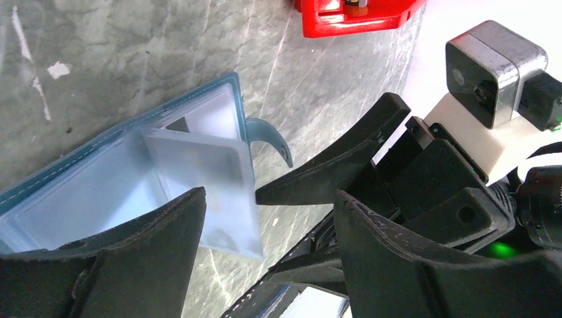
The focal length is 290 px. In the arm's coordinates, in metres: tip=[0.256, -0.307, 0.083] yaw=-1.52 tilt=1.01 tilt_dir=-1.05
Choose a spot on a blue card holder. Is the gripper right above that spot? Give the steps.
Blue card holder: at (176, 150)
Spot straight below the gripper: (184, 158)
Error right in the picture ≈ -0.017 m
Error up in the picture ≈ 0.019 m
Picture right, in the arm's axes = (cos(yaw), sin(yaw)) = (cos(-1.52), sin(-1.52)) = (0.051, -0.999)
Picture up, in the arm's axes = (-sin(yaw), cos(yaw)) = (0.999, 0.051)
Move = error right × picture right + error up × picture up = -0.017 × (0.051, -0.999) + 0.019 × (0.999, 0.051) = (0.018, 0.018) m
New position = tip + move = (0.256, -0.307) + (0.018, 0.018) = (0.274, -0.289) m
Distance to move = √(0.018² + 0.018²) = 0.025 m
Lined up (within 0.02 m)? 0.025 ≥ 0.02, so no
